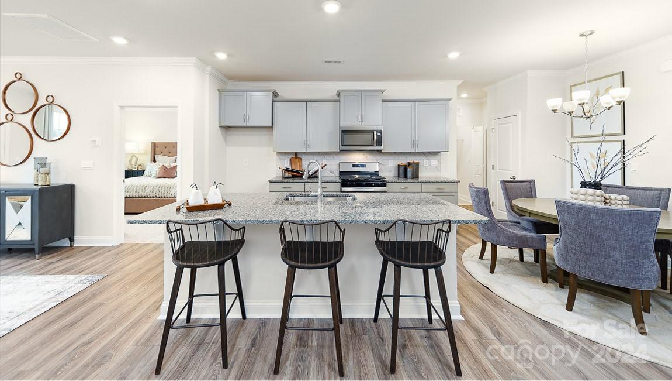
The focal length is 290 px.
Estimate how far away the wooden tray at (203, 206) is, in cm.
200.4
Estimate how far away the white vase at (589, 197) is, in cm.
250.4
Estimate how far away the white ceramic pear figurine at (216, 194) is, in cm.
206.8
